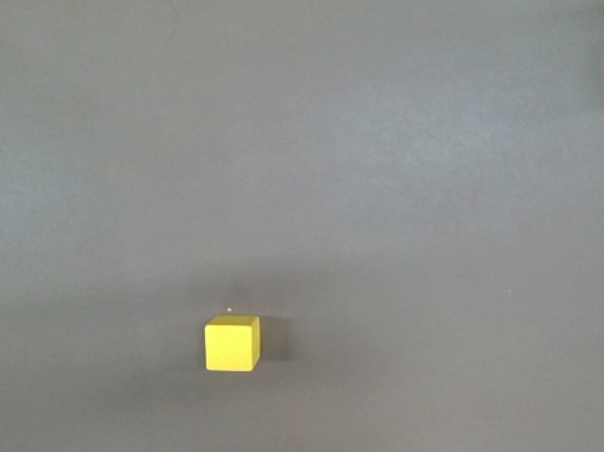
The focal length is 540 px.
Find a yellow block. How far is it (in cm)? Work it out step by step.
Location: (229, 335)
Endpoints: (205, 343), (260, 343)
Size in pixels = 260 - 205 = 55 px
Real size: about 5.6 cm
Distance = focal length * real size / size in pixels = 540 * 5.6 / 55 = 55.0 cm
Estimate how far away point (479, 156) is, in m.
0.570
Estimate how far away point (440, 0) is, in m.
0.546
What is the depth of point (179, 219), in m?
0.589
